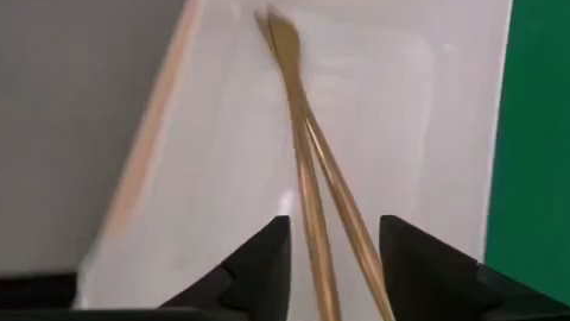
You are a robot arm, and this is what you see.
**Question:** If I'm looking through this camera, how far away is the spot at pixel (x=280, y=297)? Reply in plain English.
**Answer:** The depth is 8.3cm.

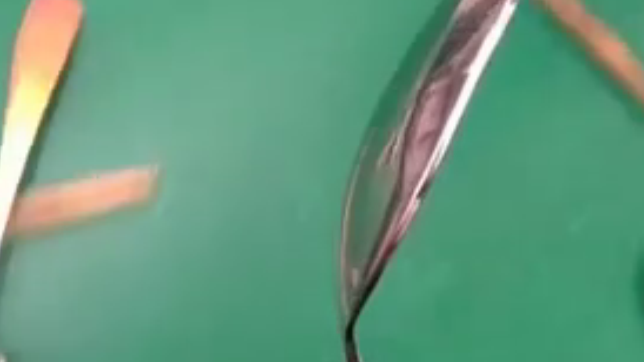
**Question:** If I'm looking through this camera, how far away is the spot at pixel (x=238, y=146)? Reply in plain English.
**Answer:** The depth is 27.4cm.

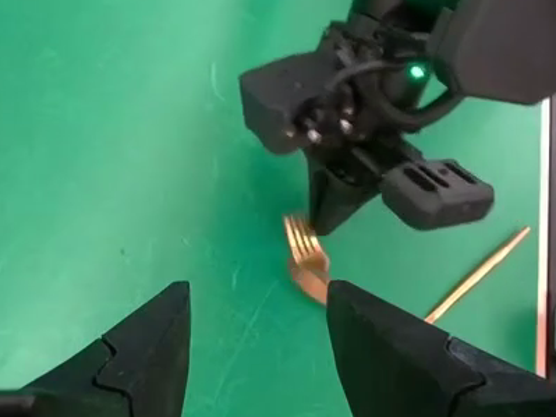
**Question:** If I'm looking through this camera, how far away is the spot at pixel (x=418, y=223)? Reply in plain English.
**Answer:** The depth is 23.9cm.

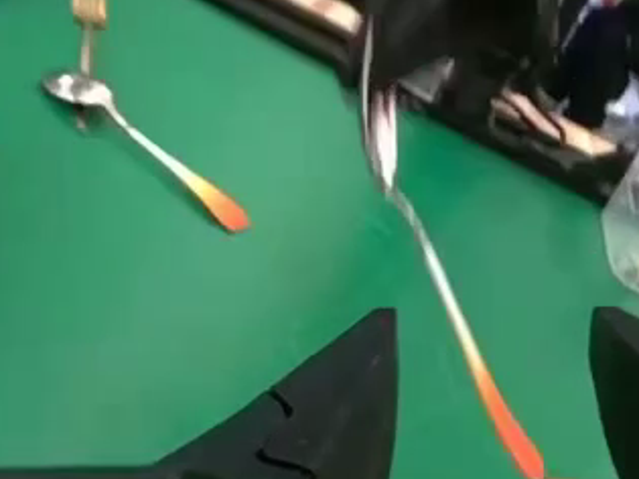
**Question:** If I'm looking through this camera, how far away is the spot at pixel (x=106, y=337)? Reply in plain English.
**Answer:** The depth is 33.3cm.

